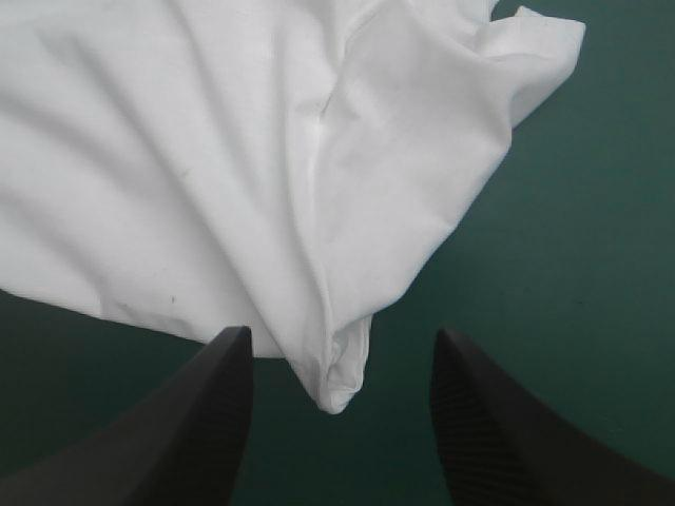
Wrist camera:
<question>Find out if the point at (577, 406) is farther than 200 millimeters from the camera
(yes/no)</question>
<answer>Yes</answer>
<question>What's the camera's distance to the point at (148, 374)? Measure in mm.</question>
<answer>278 millimeters</answer>
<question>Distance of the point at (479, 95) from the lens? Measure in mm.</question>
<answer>231 millimeters</answer>
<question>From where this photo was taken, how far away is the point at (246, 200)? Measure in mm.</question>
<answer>254 millimeters</answer>
